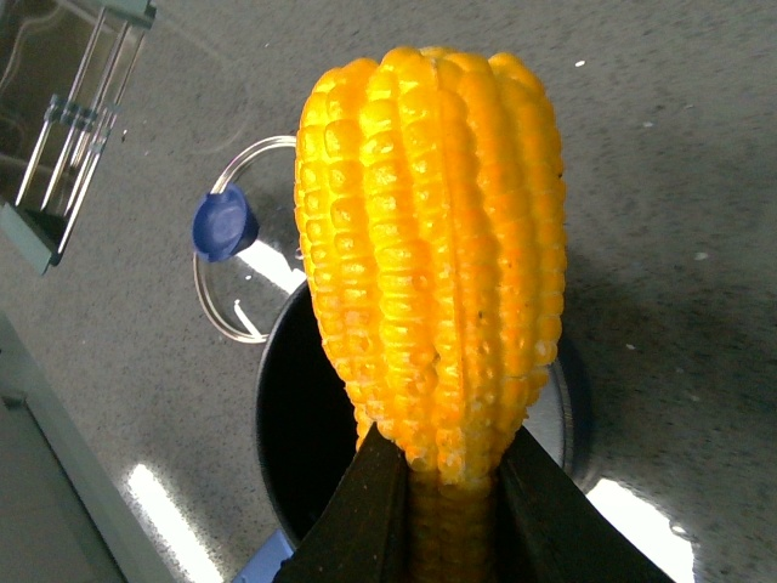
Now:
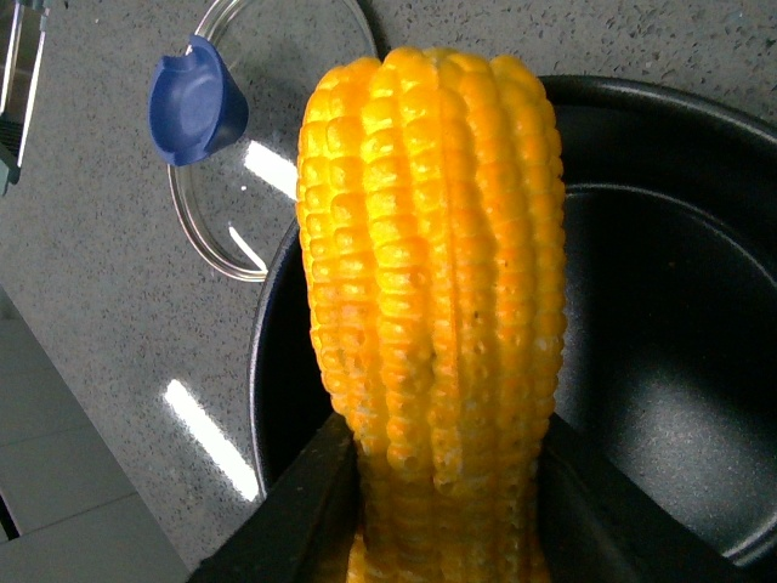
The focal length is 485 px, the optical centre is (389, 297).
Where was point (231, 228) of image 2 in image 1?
[237, 306]
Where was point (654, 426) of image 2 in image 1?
hidden
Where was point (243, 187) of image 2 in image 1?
[249, 277]
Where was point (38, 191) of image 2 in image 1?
[76, 272]
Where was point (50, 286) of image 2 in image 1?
[76, 349]
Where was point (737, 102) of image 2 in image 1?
hidden
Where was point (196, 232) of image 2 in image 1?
[210, 306]
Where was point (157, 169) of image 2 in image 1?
[183, 260]
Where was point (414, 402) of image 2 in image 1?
moved
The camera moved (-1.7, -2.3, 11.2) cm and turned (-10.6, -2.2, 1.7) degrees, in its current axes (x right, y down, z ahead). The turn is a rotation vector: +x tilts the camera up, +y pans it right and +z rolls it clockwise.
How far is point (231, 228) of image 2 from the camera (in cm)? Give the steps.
In image 1: (237, 306)
Lens distortion: small
With the camera's turn undone = (237, 306) rotated by (10.6, 2.2, -1.7) degrees = (254, 220)
Parallax in x = 254 - 231 = 23 px
Pixels from centre = 254 - 389 = -135 px
Depth = (focal length × move right - pixels from centre × move ahead) / parallax = (485 × (-1.7) - (-135) × 11.2) / 23 = (-824.5 - (-1512)) / 23 = 687.5 / 23 = 29.9 cm
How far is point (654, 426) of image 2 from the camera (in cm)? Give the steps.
In image 1: hidden, so can't triangulate
Estimated depth ≈ 16.1 cm
